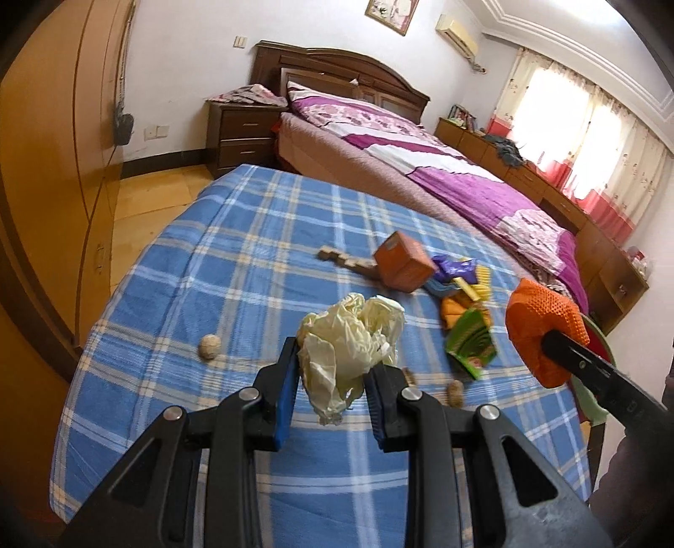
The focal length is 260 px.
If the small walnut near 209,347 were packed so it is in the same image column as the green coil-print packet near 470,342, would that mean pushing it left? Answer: no
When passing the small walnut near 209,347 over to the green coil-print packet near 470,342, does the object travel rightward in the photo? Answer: yes
